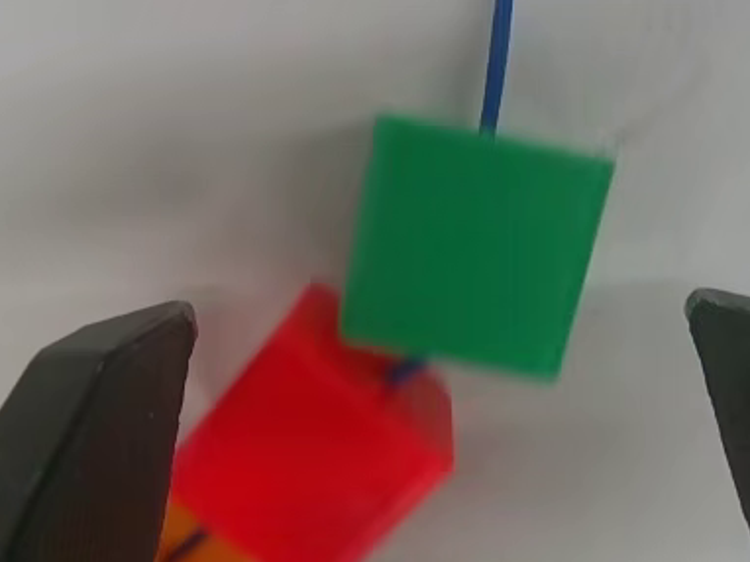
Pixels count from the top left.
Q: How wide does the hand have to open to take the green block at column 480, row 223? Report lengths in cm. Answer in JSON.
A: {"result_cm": 2.9}
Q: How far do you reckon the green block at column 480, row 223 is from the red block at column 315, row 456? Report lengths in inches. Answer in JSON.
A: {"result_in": 1.6}
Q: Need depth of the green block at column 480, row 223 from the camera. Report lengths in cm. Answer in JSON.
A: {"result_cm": 9.6}
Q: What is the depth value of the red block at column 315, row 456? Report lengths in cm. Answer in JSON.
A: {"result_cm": 10.7}
